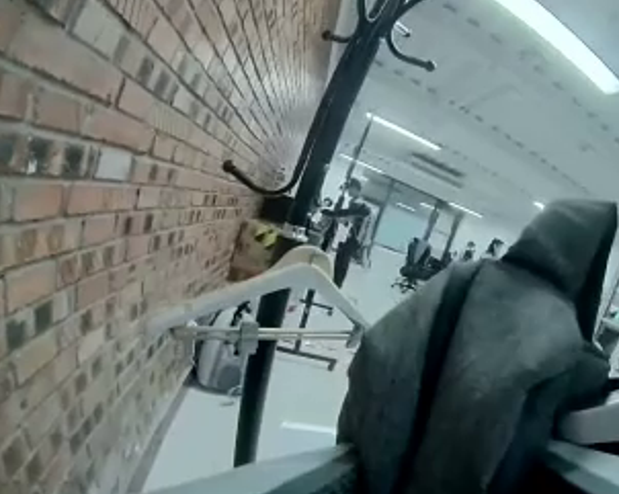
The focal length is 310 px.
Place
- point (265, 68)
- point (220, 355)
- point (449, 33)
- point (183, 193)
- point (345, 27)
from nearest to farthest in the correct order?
point (183, 193) < point (265, 68) < point (220, 355) < point (449, 33) < point (345, 27)

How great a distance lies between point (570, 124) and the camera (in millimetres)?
2421

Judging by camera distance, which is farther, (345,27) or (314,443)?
(345,27)

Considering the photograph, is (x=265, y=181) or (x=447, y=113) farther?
(x=447, y=113)

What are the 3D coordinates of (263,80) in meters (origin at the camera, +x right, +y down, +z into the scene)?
(-0.233, -0.708, 1.378)

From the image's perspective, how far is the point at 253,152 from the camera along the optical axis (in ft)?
5.723

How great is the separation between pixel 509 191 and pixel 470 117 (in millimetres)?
1495

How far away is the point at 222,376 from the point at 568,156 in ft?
14.463

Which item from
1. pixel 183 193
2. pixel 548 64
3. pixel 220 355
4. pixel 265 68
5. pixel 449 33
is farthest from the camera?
pixel 449 33

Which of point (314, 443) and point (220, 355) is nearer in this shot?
point (314, 443)

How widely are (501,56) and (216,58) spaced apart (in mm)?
2519

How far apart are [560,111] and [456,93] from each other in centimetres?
134.3

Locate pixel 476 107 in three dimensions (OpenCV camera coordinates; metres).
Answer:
(1.893, -1.831, 3.374)

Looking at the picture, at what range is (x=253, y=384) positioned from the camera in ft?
1.926

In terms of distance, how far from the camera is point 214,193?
1.364m

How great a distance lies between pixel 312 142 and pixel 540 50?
2.655 meters

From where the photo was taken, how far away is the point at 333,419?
5.327 feet

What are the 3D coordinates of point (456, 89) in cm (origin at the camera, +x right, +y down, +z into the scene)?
(153.9, -193.2, 324.6)

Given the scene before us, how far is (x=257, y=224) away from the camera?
6.836 feet

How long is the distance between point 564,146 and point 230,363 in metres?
4.145

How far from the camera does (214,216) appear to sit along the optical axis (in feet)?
4.790

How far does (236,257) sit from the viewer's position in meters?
2.127

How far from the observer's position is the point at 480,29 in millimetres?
2152
